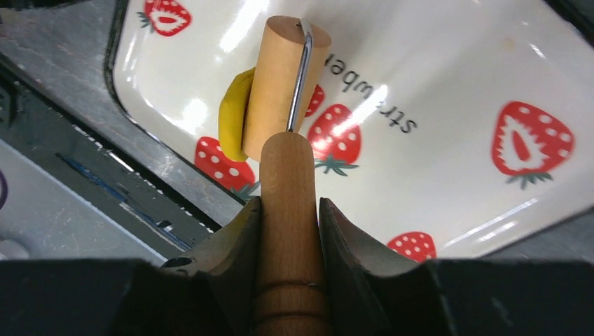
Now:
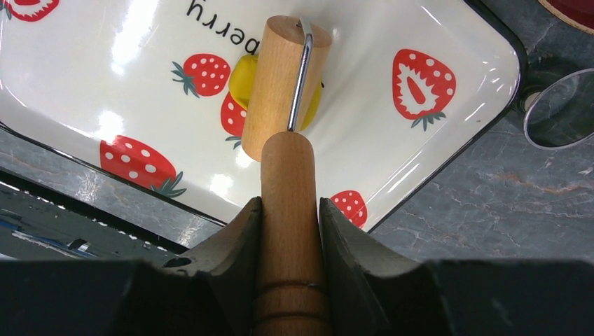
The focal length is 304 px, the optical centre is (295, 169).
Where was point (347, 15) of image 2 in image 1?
[456, 62]
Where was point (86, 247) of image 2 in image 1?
[170, 228]
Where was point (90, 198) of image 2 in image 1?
[184, 190]
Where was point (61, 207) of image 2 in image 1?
[160, 192]
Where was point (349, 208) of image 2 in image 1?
[417, 249]
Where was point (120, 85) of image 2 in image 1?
hidden
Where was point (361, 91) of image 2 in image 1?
[457, 138]
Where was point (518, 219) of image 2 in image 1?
out of view
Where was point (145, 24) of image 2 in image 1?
hidden
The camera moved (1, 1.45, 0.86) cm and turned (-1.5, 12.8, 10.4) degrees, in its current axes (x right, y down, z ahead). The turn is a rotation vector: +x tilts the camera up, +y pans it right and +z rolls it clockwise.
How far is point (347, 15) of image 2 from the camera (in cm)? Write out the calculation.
Match in image 1: (456, 62)
Lens distortion: small
Corrected for the turn = (456, 62) rotated by (1.5, -12.8, -10.4) degrees = (358, 42)
Disparity in y = 42 - 15 = 27 px
Pixels from centre = 42 - 169 = -127 px
Depth = (focal length * move down - pixels from centre * move ahead) / disparity = (304 * 1.45 - (-127) * 0.86) / 27 = (440.8 - (-109.22)) / 27 = 550.02 / 27 = 20.4 cm
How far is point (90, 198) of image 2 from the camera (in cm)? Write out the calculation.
Match in image 1: (184, 190)
Lens distortion: small
Corrected for the turn = (184, 190) rotated by (1.5, -12.8, -10.4) degrees = (105, 213)
Disparity in x = 105 - 90 = 15 px
Pixels from centre = 105 - 295 = -190 px
Depth = (focal length * move right - pixels from centre * move ahead) / disparity = (304 * 1 - (-190) * 0.86) / 15 = (304 - (-163.4)) / 15 = 467.4 / 15 = 31.2 cm
